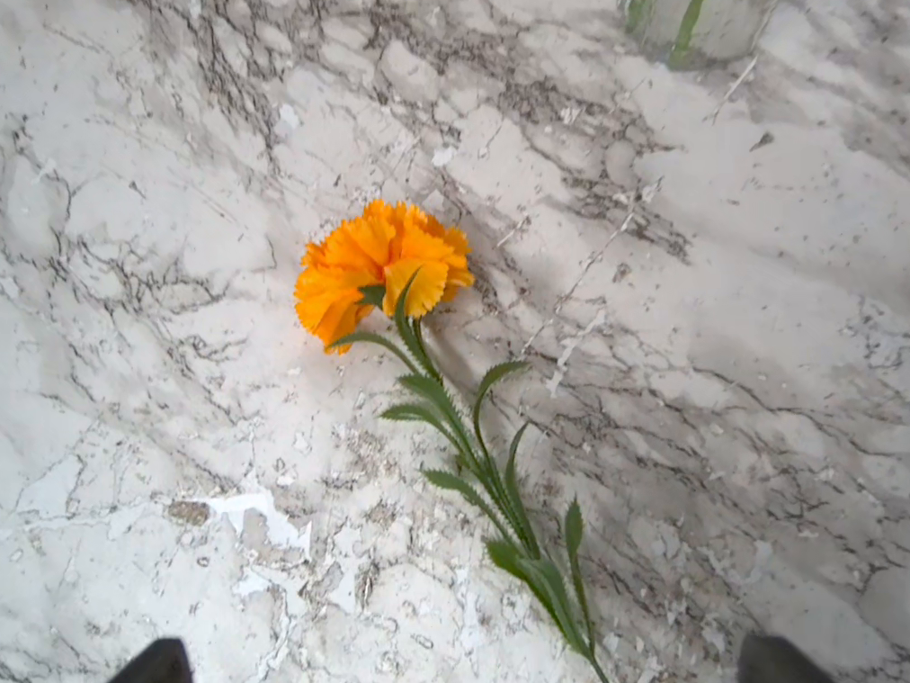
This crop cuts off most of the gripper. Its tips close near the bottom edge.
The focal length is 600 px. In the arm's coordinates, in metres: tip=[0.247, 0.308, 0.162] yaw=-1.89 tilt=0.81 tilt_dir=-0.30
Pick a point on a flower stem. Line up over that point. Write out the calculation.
Flower stem: at (587, 656)
Where the gripper would land: (461, 615)
Error right in the image ≈ 0.046 m
Error up in the image ≈ -0.011 m
Image right, in the arm's axes = (cos(yaw), sin(yaw)) = (cos(-1.89), sin(-1.89)) = (-0.314, -0.949)
Image up, in the arm's axes = (-sin(yaw), cos(yaw)) = (0.949, -0.314)
Move = error right × image right + error up × image up = 0.046 × (-0.314, -0.949) + (-0.011) × (0.949, -0.314) = (-0.025, -0.040) m
Target = tip + move = (0.247, 0.308) + (-0.025, -0.040) = (0.222, 0.268) m
Distance to move = √((-0.025)² + (-0.040)²) = 0.047 m
Already lined up (within 0.02 m)? 0.047 ≥ 0.02, so no
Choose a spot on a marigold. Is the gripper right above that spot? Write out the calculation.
Marigold: at (396, 247)
Where the gripper would land: (461, 615)
Error right in the image ≈ -0.026 m
Error up in the image ≈ 0.125 m
Image right, in the arm's axes = (cos(yaw), sin(yaw)) = (cos(-1.89), sin(-1.89)) = (-0.314, -0.949)
Image up, in the arm's axes = (-sin(yaw), cos(yaw)) = (0.949, -0.314)
Move = error right × image right + error up × image up = -0.026 × (-0.314, -0.949) + 0.125 × (0.949, -0.314) = (0.127, -0.015) m
Target = tip + move = (0.247, 0.308) + (0.127, -0.015) = (0.374, 0.293) m
Distance to move = √(0.127² + (-0.015)²) = 0.128 m
Lined up (within 0.02 m)? 0.128 ≥ 0.02, so no
